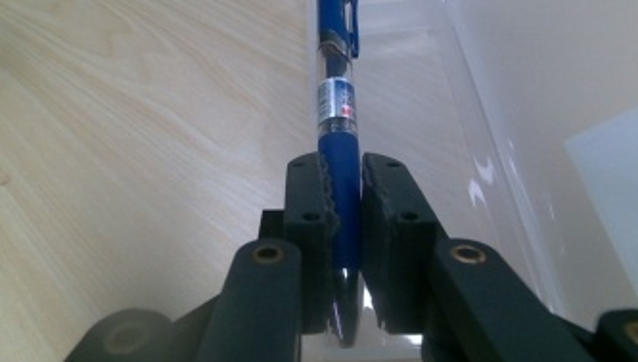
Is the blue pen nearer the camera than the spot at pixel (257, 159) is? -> Yes.
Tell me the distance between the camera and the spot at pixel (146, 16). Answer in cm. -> 26.7 centimeters.
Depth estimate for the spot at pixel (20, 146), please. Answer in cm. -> 21.4 centimeters.
